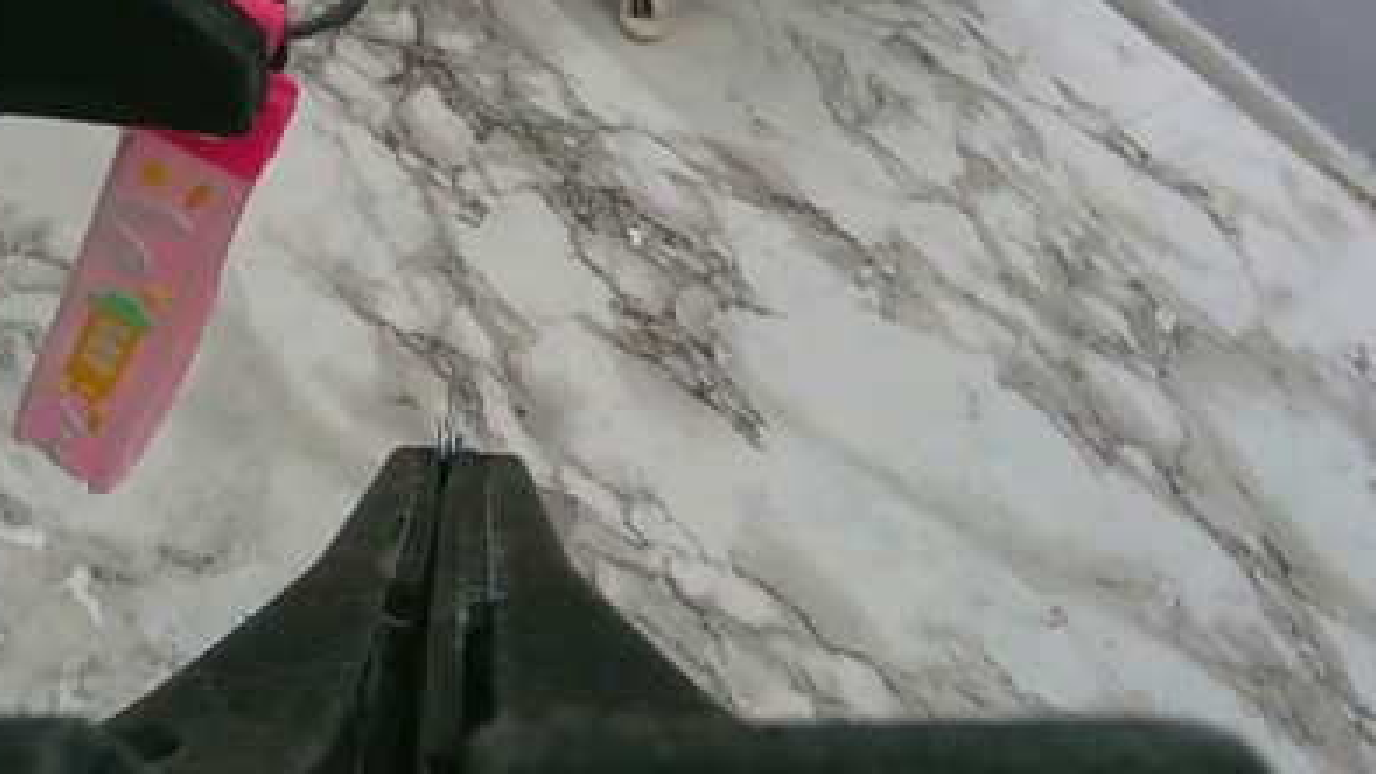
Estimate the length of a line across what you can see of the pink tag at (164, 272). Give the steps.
Real size ≈ 1.9 cm
Opposite edges: (84, 239), (217, 294)
Size in the image = √((217 − 84)² + (294 − 239)²) = 144 px
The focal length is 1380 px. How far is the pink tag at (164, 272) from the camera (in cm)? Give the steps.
Depth = focal length × real size / size in the image = 1380 × 1.9 / 144 = 18.2 cm
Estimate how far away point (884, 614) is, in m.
0.410
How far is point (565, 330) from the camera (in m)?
0.456
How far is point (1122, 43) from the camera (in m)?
0.626
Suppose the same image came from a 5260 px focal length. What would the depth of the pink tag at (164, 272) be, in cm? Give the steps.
Depth = focal length × real size / size in the image = 5260 × 1.9 / 144 = 69.4 cm
